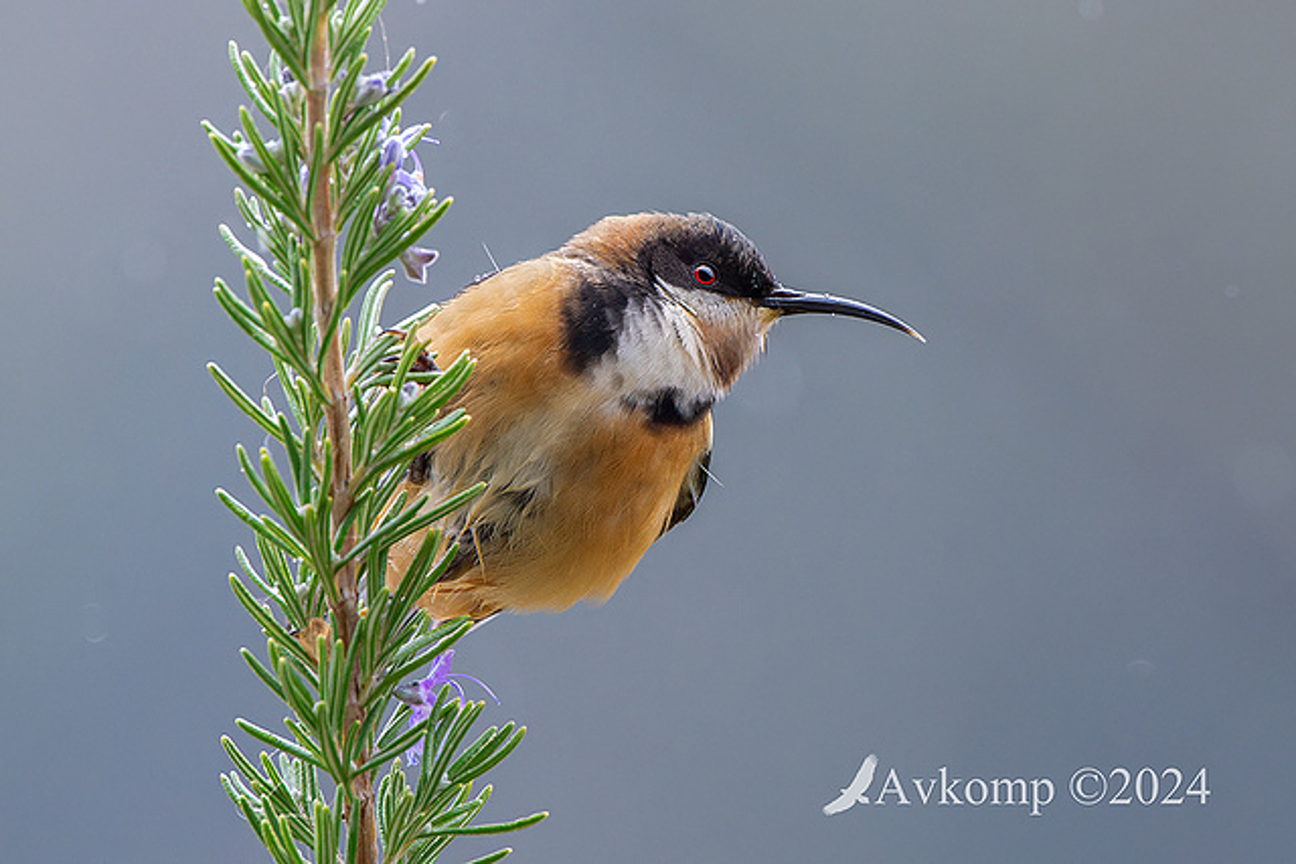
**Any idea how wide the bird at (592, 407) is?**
Roughly 3.9 centimeters.

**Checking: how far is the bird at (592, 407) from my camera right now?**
About 21.3 centimeters from the camera.

